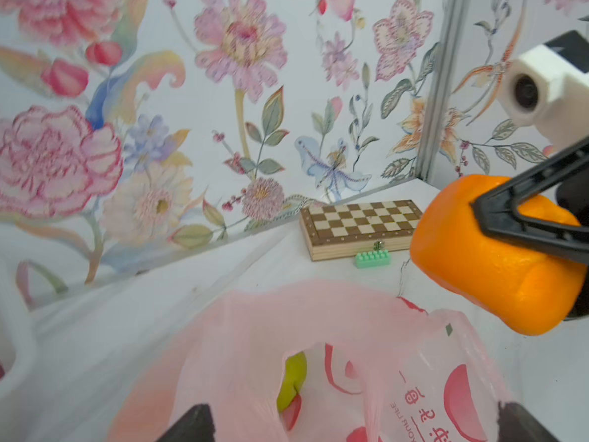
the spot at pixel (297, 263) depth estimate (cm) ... 56.1
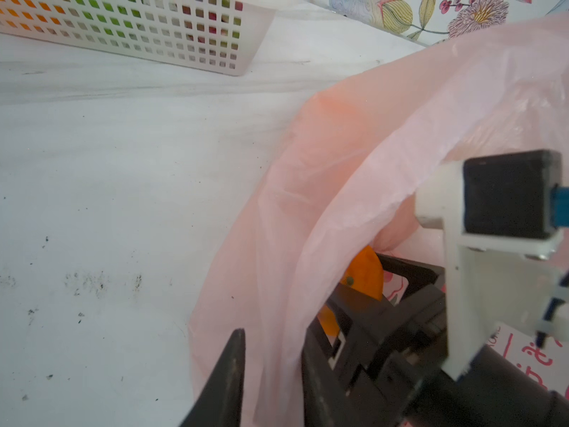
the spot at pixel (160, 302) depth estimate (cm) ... 18.3
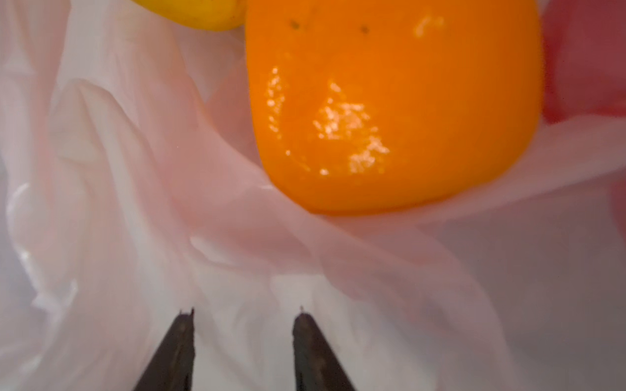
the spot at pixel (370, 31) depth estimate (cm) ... 6.2
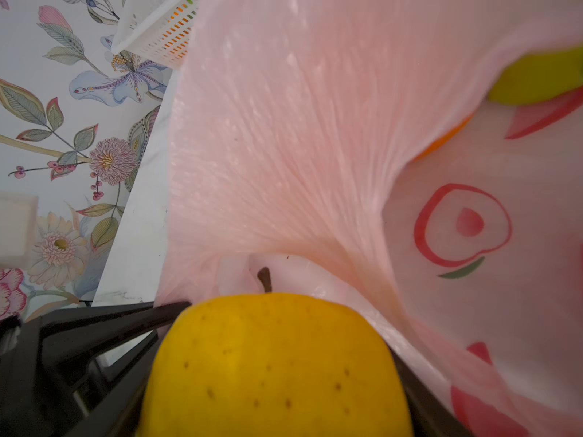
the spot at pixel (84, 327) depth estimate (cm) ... 12.6
